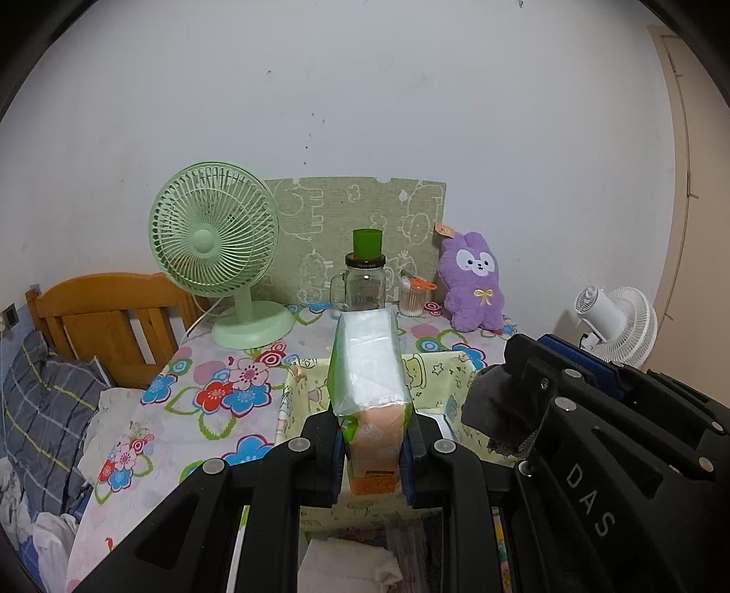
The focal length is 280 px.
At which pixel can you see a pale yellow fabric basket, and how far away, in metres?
(456, 360), 0.302 metres

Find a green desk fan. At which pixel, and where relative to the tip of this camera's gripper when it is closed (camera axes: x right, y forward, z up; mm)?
(214, 246), offset (-212, 208, 135)

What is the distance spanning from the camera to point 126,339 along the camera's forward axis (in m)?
0.60

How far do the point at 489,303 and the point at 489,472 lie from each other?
0.50 meters

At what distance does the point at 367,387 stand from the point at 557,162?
0.78 meters

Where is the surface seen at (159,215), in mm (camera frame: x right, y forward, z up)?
(-305, 308, 151)

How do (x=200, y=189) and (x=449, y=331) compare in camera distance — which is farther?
(x=449, y=331)

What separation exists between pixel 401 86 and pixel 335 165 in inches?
9.04

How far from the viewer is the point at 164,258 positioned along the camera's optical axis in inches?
13.69

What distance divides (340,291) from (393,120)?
39.4 centimetres

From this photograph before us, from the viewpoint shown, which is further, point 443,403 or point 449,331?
point 449,331

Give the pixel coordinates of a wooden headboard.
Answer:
(104,314)

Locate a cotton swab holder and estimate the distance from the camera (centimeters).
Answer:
[413, 297], 56.6 centimeters

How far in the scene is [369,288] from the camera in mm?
489

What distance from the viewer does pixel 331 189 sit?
531 millimetres

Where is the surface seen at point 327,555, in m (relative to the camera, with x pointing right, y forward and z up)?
(-0.031, 0.158, -0.183)

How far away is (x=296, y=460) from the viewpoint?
0.07 meters

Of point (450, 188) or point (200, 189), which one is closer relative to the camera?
point (200, 189)

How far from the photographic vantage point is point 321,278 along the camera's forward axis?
61.8 cm

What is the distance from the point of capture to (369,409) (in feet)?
0.25

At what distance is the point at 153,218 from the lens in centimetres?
30.8

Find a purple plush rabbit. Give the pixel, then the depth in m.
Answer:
(475, 282), 0.522 m
